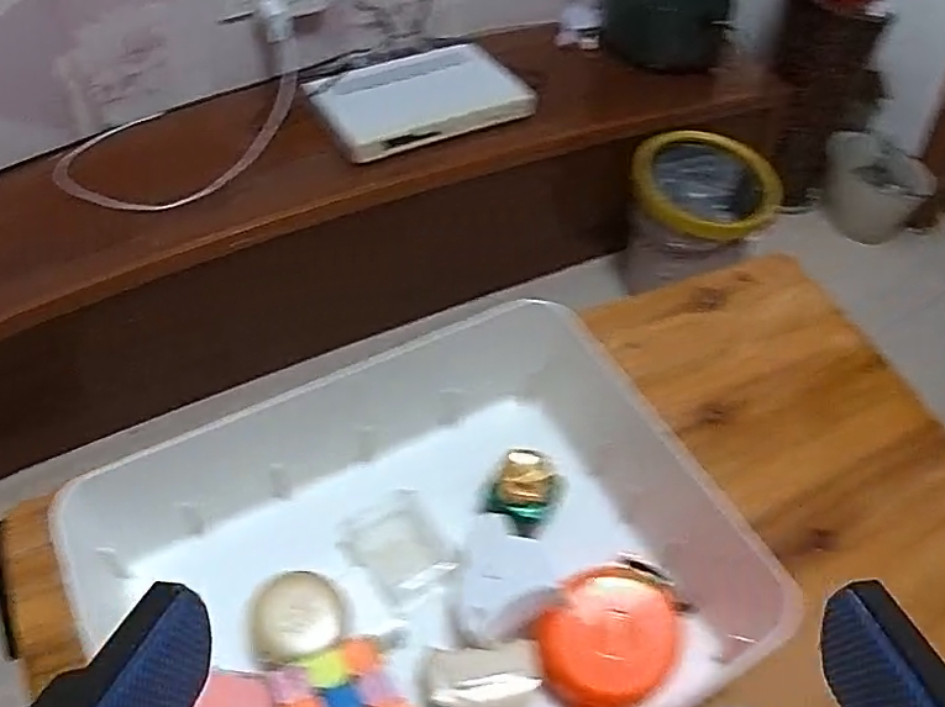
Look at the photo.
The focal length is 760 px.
If the robot turns its camera a little to the left, does the white bin at x=242, y=500 move toward the middle of the view?
A) yes B) no
A) yes
Were the white bin at x=242, y=500 exchanged with an item placed at the very middle of the picture, in which direction, right or left, would the white bin at x=242, y=500 be carried?
A) left B) right
B) right
